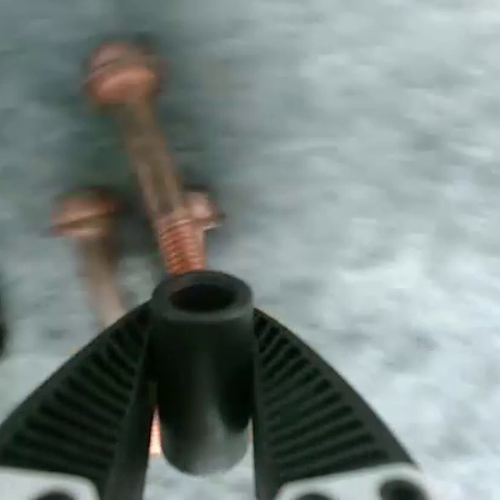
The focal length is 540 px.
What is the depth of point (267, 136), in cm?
14.5
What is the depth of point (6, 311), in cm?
14.7
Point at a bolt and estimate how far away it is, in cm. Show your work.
Position in the image: (84, 220)
Endpoints: (83, 191), (93, 305)
Span in pixels = sqrt((93 - 83)^2 + (305 - 191)^2) = 114 px
Real span: about 3.1 cm
Depth = focal length * real span / span in pixels = 540 * 3.1 / 114 = 14.7 cm
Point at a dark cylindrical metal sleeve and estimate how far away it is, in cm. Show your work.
Position in the image: (186, 349)
Endpoints: (201, 271), (201, 474)
Span in pixels = 474 - 271 = 203 px
Real span: about 4.1 cm
Depth = focal length * real span / span in pixels = 540 * 4.1 / 203 = 10.9 cm
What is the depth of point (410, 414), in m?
0.150
